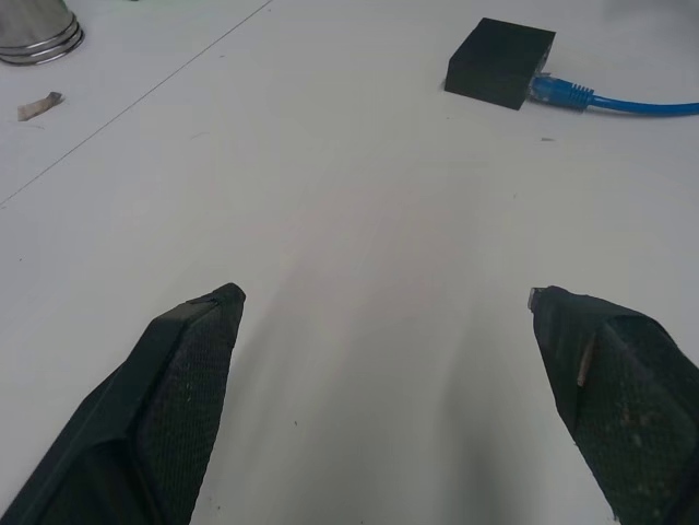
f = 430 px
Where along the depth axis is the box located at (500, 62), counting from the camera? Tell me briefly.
About 227 mm.
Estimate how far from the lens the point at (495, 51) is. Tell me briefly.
Its depth is about 233 mm.
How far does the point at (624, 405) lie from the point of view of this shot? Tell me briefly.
I'd say 67 mm.
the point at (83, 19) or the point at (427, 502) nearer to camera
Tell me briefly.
The point at (427, 502) is nearer.
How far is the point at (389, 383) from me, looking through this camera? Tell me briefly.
I'd estimate 146 mm.
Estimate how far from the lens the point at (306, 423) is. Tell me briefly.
Close to 139 mm.
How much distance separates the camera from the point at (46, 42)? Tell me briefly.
Depth: 292 mm.
